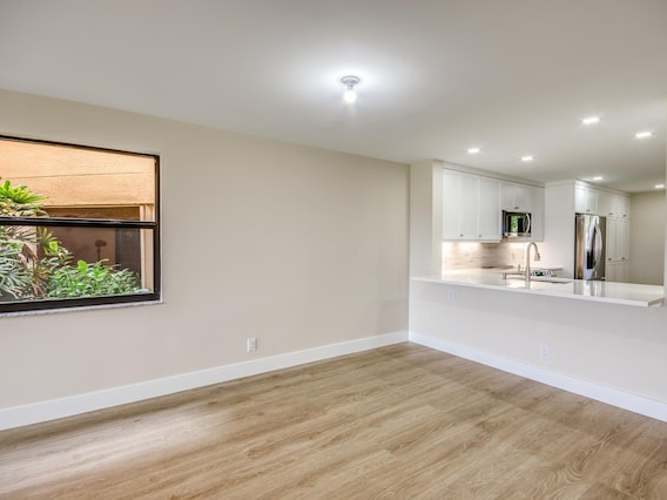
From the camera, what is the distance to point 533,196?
5.86 m

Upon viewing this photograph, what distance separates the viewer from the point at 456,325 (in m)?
4.40

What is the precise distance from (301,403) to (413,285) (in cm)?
244

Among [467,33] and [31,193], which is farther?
[31,193]

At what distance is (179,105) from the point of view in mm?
2952

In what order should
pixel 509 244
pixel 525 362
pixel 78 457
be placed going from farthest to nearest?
pixel 509 244 > pixel 525 362 > pixel 78 457

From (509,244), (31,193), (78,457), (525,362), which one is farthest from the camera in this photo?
(509,244)

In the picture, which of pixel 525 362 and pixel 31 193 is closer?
pixel 31 193

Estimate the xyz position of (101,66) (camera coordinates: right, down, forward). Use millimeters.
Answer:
(-1438, -1143, 2328)

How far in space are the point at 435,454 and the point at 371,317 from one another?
2.36 metres

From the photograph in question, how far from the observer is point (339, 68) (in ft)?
7.40

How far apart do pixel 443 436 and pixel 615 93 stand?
8.91 feet

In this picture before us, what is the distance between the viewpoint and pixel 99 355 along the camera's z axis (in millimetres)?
3030

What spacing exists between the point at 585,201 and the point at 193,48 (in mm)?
6220

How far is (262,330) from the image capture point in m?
3.82

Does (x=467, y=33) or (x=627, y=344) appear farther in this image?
(x=627, y=344)

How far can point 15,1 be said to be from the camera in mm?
1734

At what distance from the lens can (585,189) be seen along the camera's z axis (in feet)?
19.1

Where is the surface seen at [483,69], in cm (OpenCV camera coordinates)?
(93, -112, 222)

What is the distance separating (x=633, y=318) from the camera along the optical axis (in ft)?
9.42

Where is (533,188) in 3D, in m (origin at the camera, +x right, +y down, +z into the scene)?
(3.30, -1.01, 5.85)

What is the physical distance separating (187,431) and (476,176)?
14.9ft

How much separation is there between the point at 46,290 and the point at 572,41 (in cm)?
390
